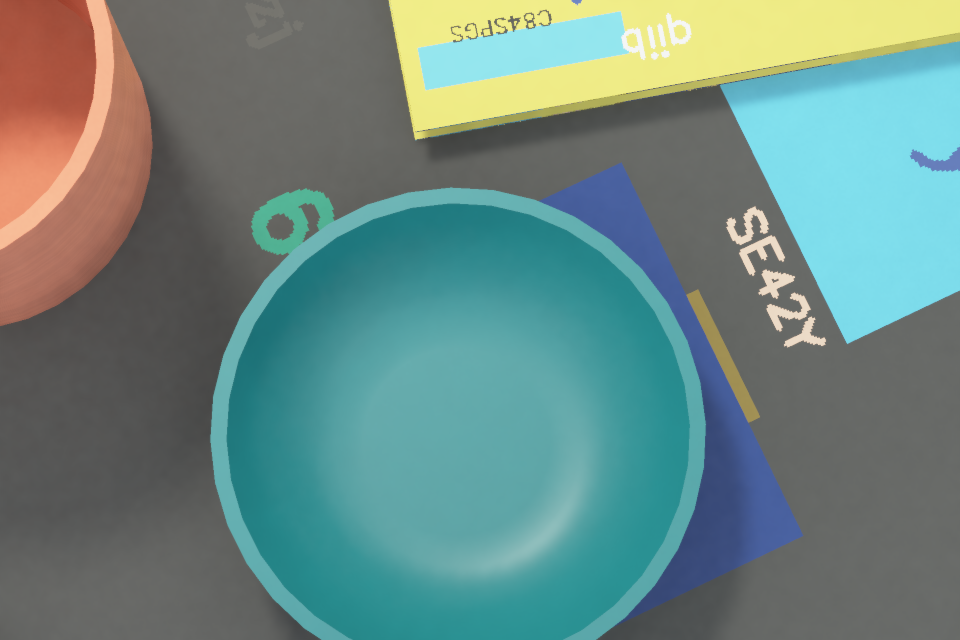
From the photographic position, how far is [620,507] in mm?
557

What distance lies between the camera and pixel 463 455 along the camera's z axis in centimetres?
56.5

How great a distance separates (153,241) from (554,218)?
82 mm

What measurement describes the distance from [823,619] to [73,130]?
6.93 inches

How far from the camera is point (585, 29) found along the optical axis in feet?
1.871

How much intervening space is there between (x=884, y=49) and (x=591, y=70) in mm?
60

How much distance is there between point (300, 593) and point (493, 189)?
92mm

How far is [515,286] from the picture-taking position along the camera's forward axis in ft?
1.851

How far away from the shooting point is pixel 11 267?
0.514 m

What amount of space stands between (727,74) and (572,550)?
98mm

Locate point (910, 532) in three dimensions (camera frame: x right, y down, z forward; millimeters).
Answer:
(85, 42, 569)

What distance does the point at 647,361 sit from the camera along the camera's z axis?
0.555m

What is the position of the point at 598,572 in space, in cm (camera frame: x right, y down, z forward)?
(2.3, 4.8, 55.2)

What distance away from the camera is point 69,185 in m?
0.496

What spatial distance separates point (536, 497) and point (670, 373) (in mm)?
38

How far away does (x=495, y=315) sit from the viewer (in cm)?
56.8

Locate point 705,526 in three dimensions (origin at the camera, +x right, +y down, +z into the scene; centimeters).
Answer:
(4.4, 4.1, 56.8)

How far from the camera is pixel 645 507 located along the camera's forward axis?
552 mm
